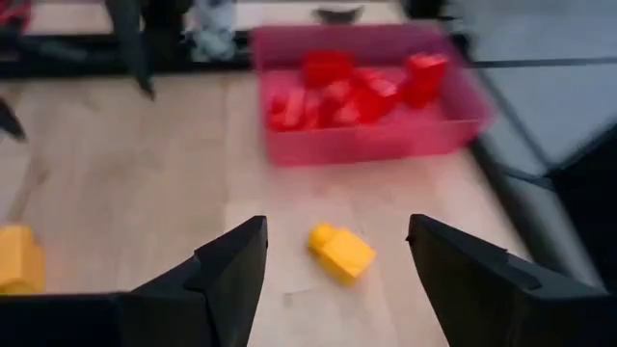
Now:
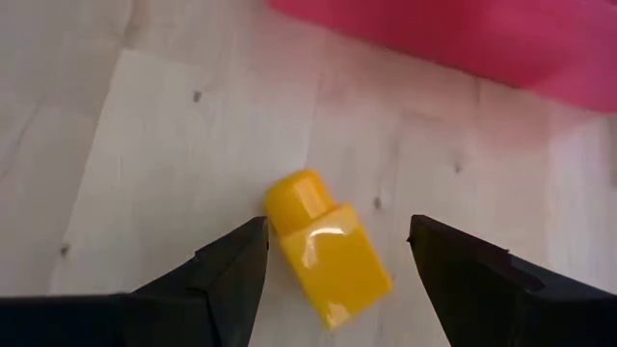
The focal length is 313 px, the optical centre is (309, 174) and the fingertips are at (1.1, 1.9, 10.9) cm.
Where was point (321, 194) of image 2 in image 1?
[329, 229]
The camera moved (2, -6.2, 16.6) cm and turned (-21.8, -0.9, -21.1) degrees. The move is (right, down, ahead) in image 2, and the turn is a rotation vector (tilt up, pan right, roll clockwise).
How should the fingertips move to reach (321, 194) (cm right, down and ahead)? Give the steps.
Match in image 1: (329, 229)
Lens distortion: small
Without the rotation = (329, 229) rotated by (21.8, 0.9, 21.1) degrees = (335, 116)
Parallax in y = 116 − 194 = -78 px
Pixels from centre = 116 − 174 = -58 px
Depth = (focal length × move down − pixels from centre × move ahead) / parallax = (313 × (-6.2) − (-58) × 16.6) / (-78) = (-1940.6 − (-962.8)) / (-78) = -977.8 / (-78) = 12.5 cm
Right of the camera = (x − centre x) × depth / focal length = (321 − 309) × 12.5 / 313 = 0.5 cm
Down from the camera = (y − centre y) × depth / focal length = (194 − 174) × 12.5 / 313 = 0.8 cm
From the fingertips = (right, down, depth) − fingertips = (0.5, 0.8, 12.5) − (1.1, 1.9, 10.9) = (-0.6, -1.1, 1.6) cm
Between the fingers? no
